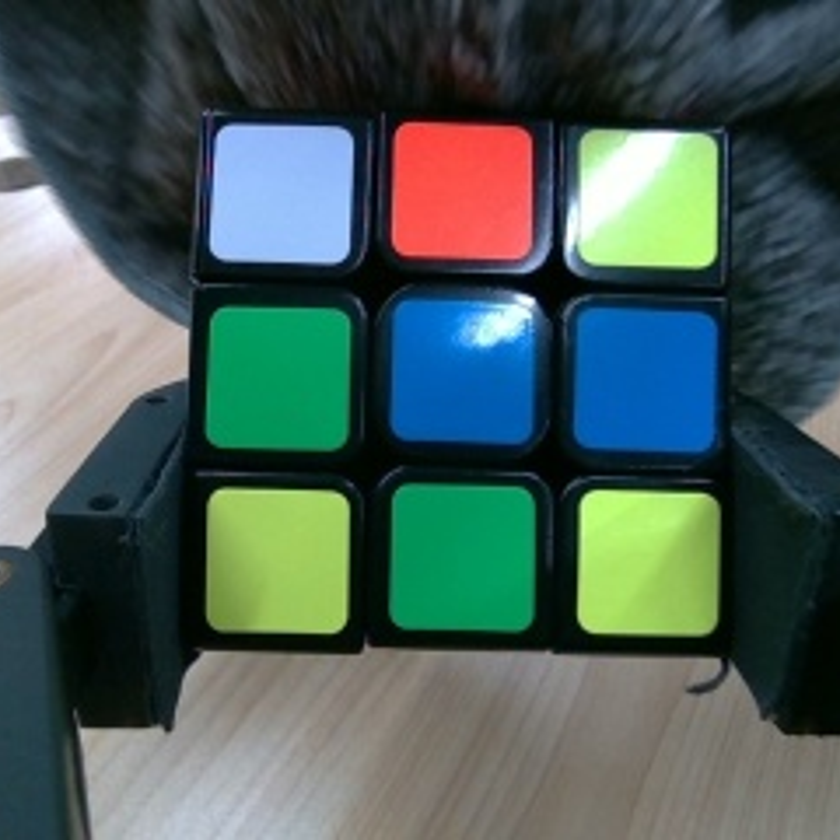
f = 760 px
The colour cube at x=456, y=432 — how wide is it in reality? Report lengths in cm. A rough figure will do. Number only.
6
